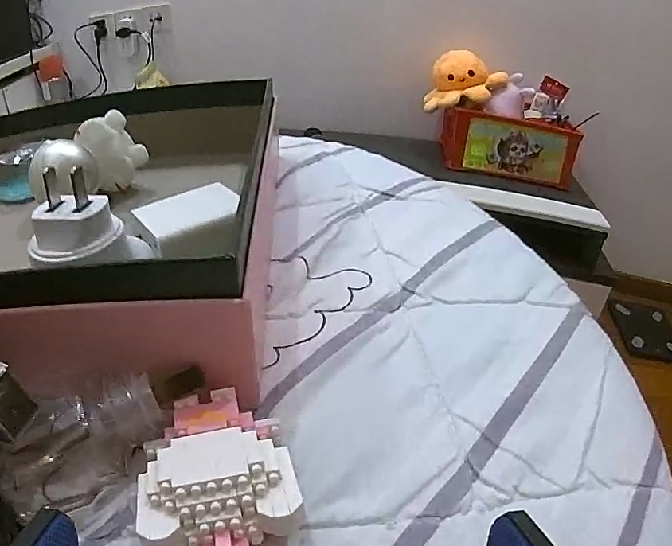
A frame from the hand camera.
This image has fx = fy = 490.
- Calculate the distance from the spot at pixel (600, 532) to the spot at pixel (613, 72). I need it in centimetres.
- 141.7 centimetres
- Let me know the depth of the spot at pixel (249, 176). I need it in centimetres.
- 17.8 centimetres
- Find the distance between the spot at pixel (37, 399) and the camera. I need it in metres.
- 0.151 metres
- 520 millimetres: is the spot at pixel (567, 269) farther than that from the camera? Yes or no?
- yes
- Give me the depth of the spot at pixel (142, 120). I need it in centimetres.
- 32.0 centimetres
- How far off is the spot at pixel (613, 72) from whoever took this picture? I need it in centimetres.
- 115.1 centimetres
